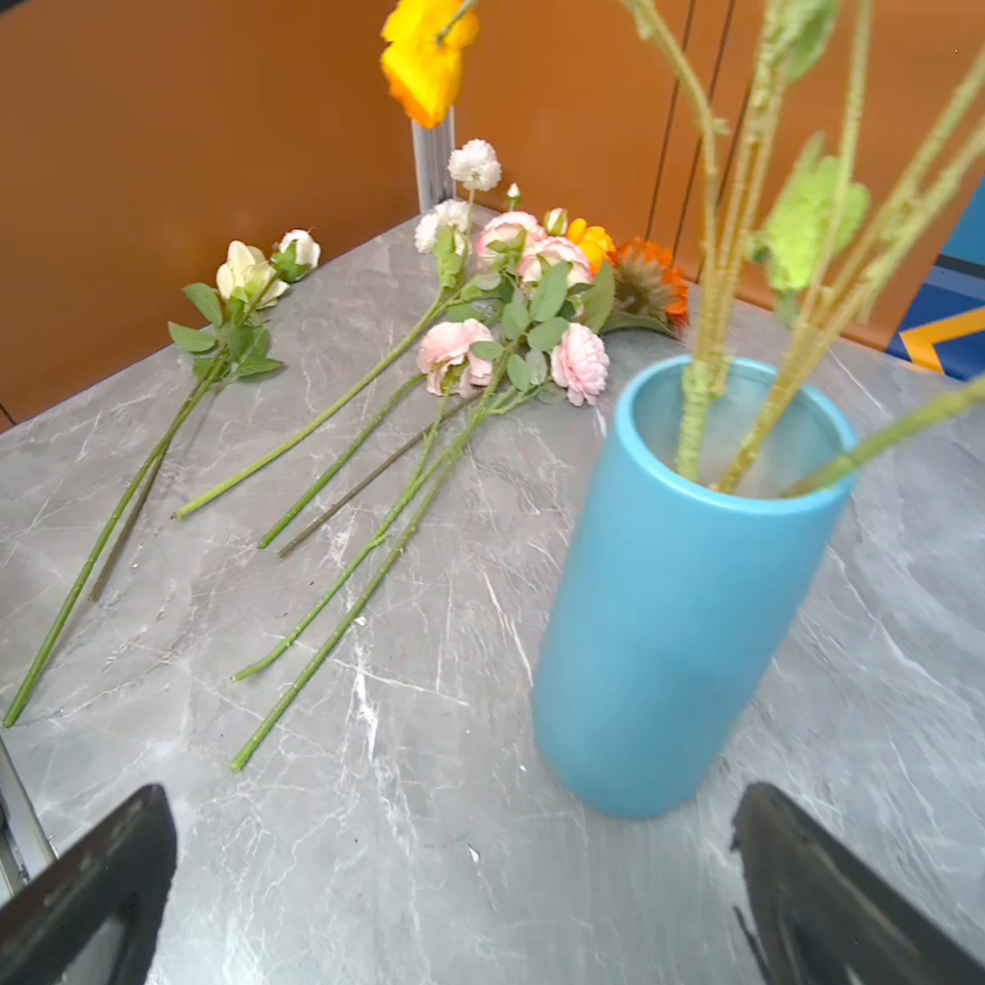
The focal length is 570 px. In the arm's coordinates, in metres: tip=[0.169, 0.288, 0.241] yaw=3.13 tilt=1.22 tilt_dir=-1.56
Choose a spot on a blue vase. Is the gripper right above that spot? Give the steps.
Blue vase: at (690, 565)
Going straight down, the gripper lands at: (478, 970)
Offset right in the image: about 0.070 m
Offset up in the image: about 0.072 m
Image right, in the arm's axes = (cos(yaw), sin(yaw)) = (cos(3.13), sin(3.13)) = (-1.000, 0.012)
Image up, in the arm's axes = (-sin(yaw), cos(yaw)) = (-0.012, -1.000)
Move = offset right * image right + offset up * image up = 0.070 * (-1.000, 0.012) + 0.072 * (-0.012, -1.000) = (-0.071, -0.071) m
Goal = tip + move = (0.169, 0.288) + (-0.071, -0.071) = (0.098, 0.217) m
Distance to move = sqrt((-0.071)^2 + (-0.071)^2) = 0.100 m
Lined up (within 0.02 m)? 0.100 >= 0.02, so no
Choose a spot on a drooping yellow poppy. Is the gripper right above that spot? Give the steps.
Drooping yellow poppy: at (421, 65)
Going straight down, the gripper lands at: (478, 970)
Offset right in the image: about -0.012 m
Offset up in the image: about 0.306 m
Image right, in the arm's axes = (cos(yaw), sin(yaw)) = (cos(3.13), sin(3.13)) = (-1.000, 0.012)
Image up, in the arm's axes = (-sin(yaw), cos(yaw)) = (-0.012, -1.000)
Move = offset right * image right + offset up * image up = -0.012 * (-1.000, 0.012) + 0.306 * (-0.012, -1.000) = (0.008, -0.306) m
Goal = tip + move = (0.169, 0.288) + (0.008, -0.306) = (0.177, -0.018) m
Distance to move = sqrt(0.008^2 + (-0.306)^2) = 0.306 m
Lined up (within 0.02 m)? 0.306 >= 0.02, so no
